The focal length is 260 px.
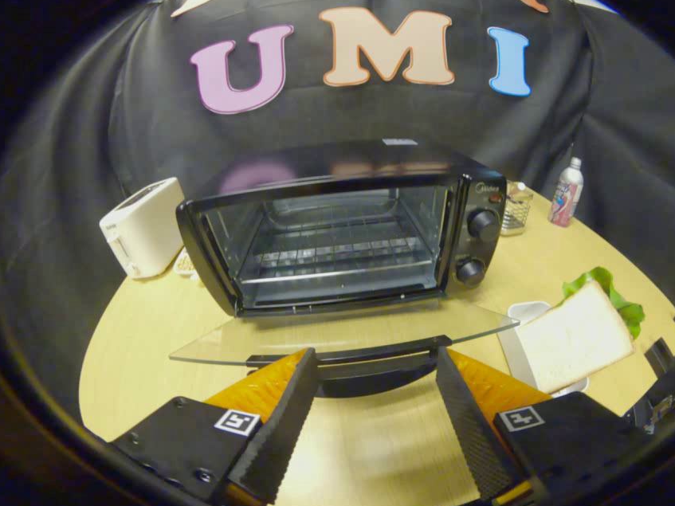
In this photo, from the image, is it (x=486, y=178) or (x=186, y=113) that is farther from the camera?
(x=186, y=113)

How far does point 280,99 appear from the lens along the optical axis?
578 millimetres

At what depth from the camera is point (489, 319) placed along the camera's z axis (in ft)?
0.930

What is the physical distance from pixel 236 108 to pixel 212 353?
0.691 m

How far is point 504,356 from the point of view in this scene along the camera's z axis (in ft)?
0.752

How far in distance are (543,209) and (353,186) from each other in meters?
0.642

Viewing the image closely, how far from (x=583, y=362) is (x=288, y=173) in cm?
36.6

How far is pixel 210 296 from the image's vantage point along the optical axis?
37.5 cm

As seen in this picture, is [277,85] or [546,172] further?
[546,172]

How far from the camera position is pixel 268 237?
0.412m

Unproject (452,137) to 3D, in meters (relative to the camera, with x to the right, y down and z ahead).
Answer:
(0.321, -0.394, 0.642)

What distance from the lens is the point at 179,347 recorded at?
11.30 inches

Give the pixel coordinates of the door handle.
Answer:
(358, 359)

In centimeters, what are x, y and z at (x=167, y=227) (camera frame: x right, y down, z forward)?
(-37.7, -6.3, 48.3)

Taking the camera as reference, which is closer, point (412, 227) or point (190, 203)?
point (190, 203)

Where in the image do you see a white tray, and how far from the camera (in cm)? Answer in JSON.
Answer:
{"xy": [519, 315], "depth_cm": 24.9}

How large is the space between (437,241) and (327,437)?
26.3cm

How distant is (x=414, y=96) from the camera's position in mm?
566

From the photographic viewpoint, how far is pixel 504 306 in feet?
0.978
